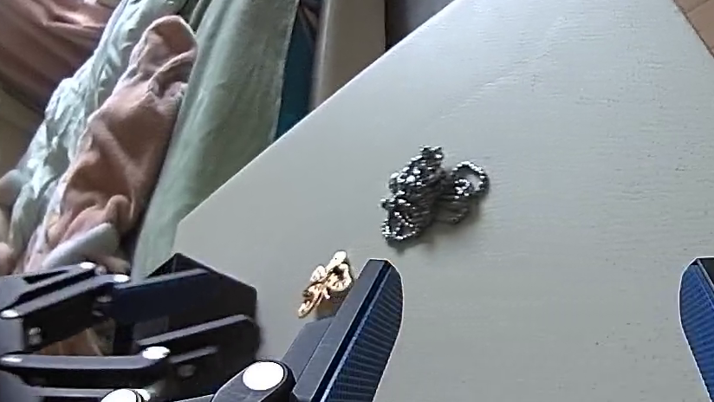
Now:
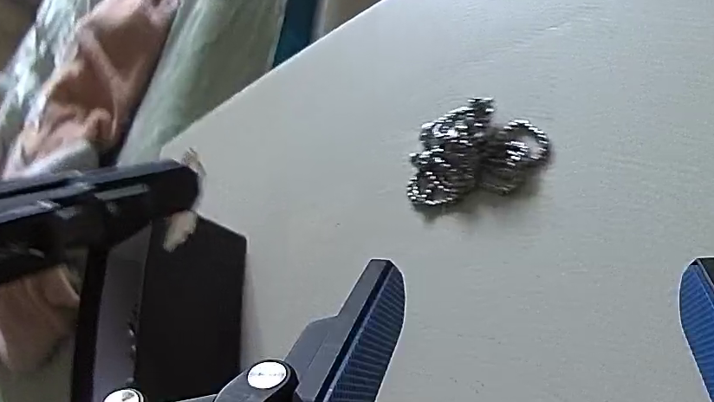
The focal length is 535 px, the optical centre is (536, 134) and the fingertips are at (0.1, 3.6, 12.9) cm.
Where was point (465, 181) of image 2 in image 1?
[424, 217]
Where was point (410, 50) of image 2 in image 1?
[384, 115]
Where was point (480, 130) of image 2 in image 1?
[432, 173]
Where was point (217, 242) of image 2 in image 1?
[232, 293]
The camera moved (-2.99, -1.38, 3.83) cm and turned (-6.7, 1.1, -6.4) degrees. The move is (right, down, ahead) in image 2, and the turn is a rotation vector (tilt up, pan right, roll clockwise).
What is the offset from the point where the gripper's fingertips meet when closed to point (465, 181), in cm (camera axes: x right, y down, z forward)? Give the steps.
Match in image 1: (424, 217)
Lens distortion: small
Corrected for the turn = (424, 217) rotated by (6.7, -1.1, 6.4) degrees = (409, 141)
Parallax in x = 409 − 465 = -56 px
Pixels from centre = 409 − 536 = -127 px
Depth = (focal length × move right − pixels from centre × move ahead) / parallax = (535 × (-2.99) − (-127) × 3.83) / (-56) = (-1599.65 − (-486.41)) / (-56) = -1113.24 / (-56) = 19.9 cm
Right of the camera = (x − centre x) × depth / focal length = (465 − 536) × 19.9 / 535 = -2.6 cm
Down from the camera = (y − centre y) × depth / focal length = (181 − 134) × 19.9 / 535 = 1.7 cm
From the fingertips = (right, down, depth) − fingertips = (-2.6, 1.7, 19.9) − (0.1, 3.6, 12.9) = (-2.7, -1.9, 7.0) cm
Would the fingertips close on that exact spot? no
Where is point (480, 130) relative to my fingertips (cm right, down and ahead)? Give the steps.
Match in image 1: (432, 173)
Lens distortion: small
Corrected for the turn = (432, 173) rotated by (6.7, -1.1, 6.4) degrees = (421, 98)
Parallax in x = 421 − 480 = -59 px
Pixels from centre = 421 − 536 = -115 px
Depth = (focal length × move right − pixels from centre × move ahead) / parallax = (535 × (-2.99) − (-115) × 3.83) / (-59) = (-1599.65 − (-440.45)) / (-59) = -1159.2 / (-59) = 19.6 cm
Right of the camera = (x − centre x) × depth / focal length = (480 − 536) × 19.6 / 535 = -2.1 cm
Down from the camera = (y − centre y) × depth / focal length = (130 − 134) × 19.6 / 535 = -0.1 cm
From the fingertips = (right, down, depth) − fingertips = (-2.1, -0.1, 19.6) − (0.1, 3.6, 12.9) = (-2.2, -3.7, 6.7) cm
Would the fingertips close on that exact spot? no
